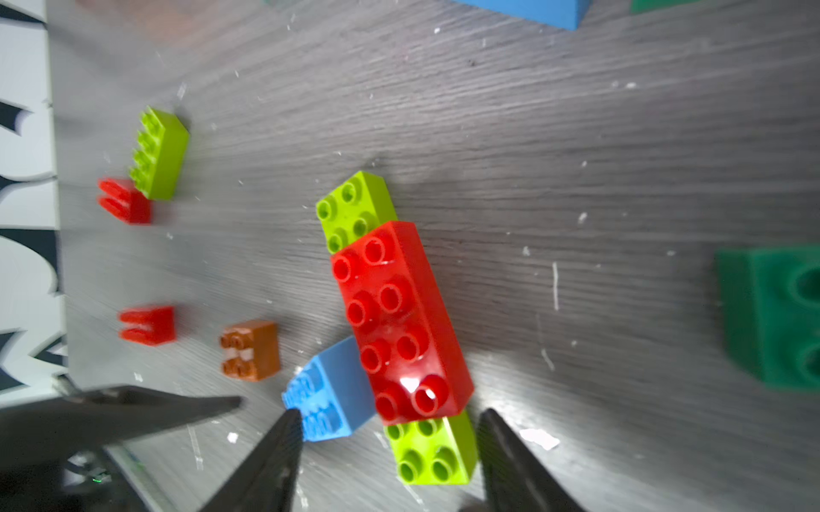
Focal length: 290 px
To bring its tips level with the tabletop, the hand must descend 4.6 cm.
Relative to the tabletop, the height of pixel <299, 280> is 0.0 cm.
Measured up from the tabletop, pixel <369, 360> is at 4.1 cm.
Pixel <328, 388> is 4.3 cm above the tabletop.
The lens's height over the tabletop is 12.4 cm.
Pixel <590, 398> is 0.0 cm above the tabletop.
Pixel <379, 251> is 3.6 cm above the tabletop.
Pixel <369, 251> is 3.8 cm above the tabletop.
